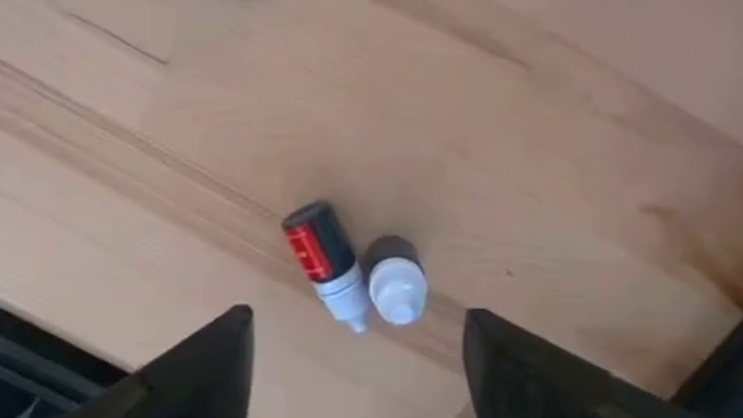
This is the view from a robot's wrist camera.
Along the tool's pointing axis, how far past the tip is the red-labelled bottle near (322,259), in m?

Around 0.068m

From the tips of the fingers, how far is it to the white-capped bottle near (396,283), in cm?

Around 5.9cm

